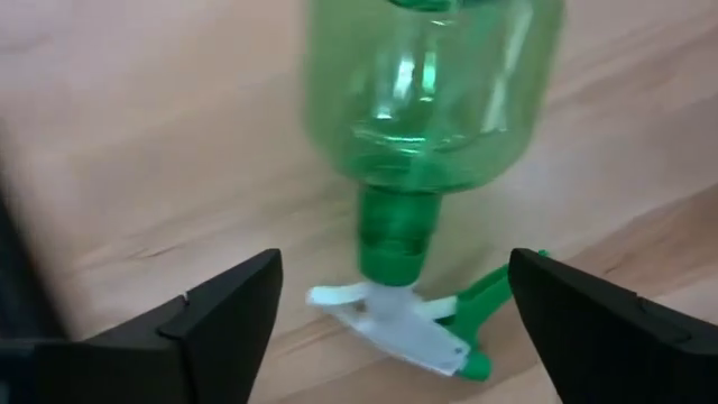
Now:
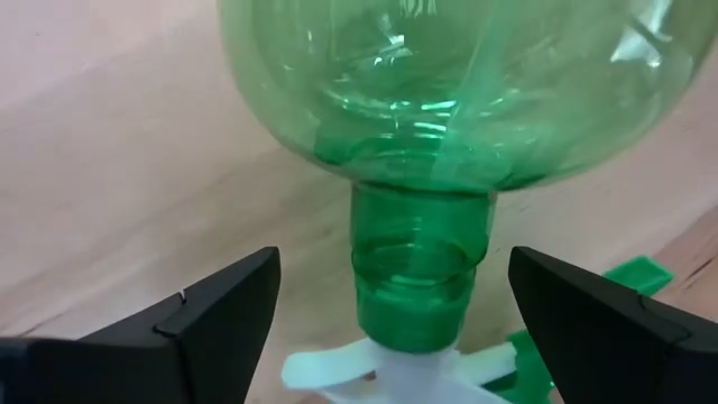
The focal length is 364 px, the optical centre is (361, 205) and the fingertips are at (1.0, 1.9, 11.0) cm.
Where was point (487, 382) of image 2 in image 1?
[438, 318]
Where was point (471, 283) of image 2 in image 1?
[427, 245]
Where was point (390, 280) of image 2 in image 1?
[380, 242]
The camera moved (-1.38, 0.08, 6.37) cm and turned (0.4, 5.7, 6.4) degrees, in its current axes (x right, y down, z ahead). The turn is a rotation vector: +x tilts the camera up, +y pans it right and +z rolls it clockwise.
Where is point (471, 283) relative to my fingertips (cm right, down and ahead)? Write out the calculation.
In image 1: (427, 245)
Lens distortion: small
With the camera's turn undone = (427, 245) rotated by (-0.4, -5.7, -6.4) degrees = (394, 242)
Disparity in x = 394 - 471 = -77 px
Pixels from centre = 394 - 361 = 33 px
Depth = (focal length * move right - pixels from centre * move ahead) / disparity = (364 * (-1.38) - 33 * 6.37) / (-77) = (-502.32 - 210.21) / (-77) = -712.53 / (-77) = 9.3 cm
Right of the camera = (x - centre x) * depth / focal length = (471 - 361) * 9.3 / 364 = 2.8 cm
Down from the camera = (y - centre y) * depth / focal length = (283 - 205) * 9.3 / 364 = 2.0 cm
Offset = (right, down, depth) - fingertips = (2.8, 2.0, 9.3) - (1.0, 1.9, 11.0) = (1.8, 0.1, -1.7) cm
If I closed now, would that point be between the fingertips? yes
